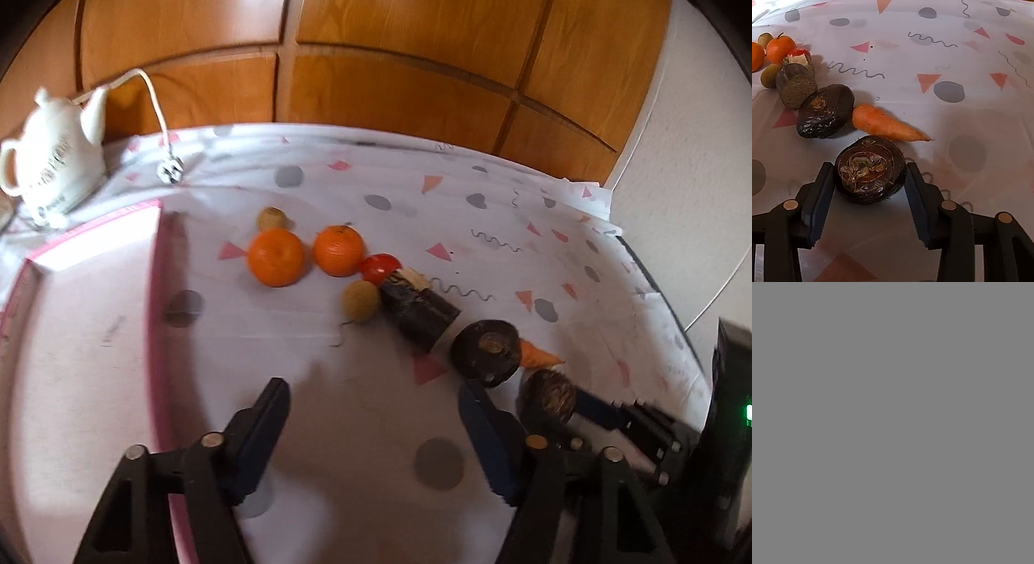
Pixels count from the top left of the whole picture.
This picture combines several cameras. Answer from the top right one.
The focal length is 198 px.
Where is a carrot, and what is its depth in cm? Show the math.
Position in the image: (886, 123)
Edges: (851, 113), (929, 141)
Apparent size = sqrt((929 - 851)^2 + (141 - 113)^2) = 83 px
True size: about 6.0 cm
Depth = focal length * true size / apparent size = 198 * 6.0 / 83 = 14.3 cm
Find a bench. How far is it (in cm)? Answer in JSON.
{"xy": [986, 57], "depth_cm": 20.8}
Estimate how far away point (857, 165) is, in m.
0.111
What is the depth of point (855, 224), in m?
0.106
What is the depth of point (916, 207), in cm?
8.6
